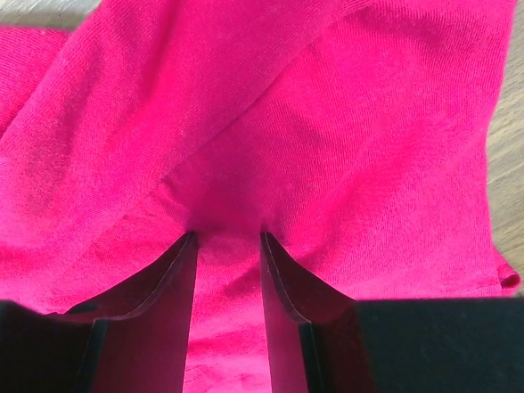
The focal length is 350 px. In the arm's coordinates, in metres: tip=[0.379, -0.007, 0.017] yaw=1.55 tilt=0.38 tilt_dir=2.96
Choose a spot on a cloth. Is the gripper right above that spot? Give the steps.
Cloth: pixel (310, 113)
Going straight down, the gripper lands at: (227, 241)
Error right in the image: about 0.030 m
Error up in the image: about 0.057 m
Image right, in the arm's axes = (cos(yaw), sin(yaw)) = (cos(1.55), sin(1.55)) = (0.021, 1.000)
Image up, in the arm's axes = (-sin(yaw), cos(yaw)) = (-1.000, 0.021)
Move = error right * image right + error up * image up = 0.030 * (0.021, 1.000) + 0.057 * (-1.000, 0.021) = (-0.056, 0.031) m
Target = tip + move = (0.379, -0.007) + (-0.056, 0.031) = (0.323, 0.024) m
Distance to move = sqrt((-0.056)^2 + 0.031^2) = 0.064 m
Lined up (within 0.02 m)? 0.064 >= 0.02, so no
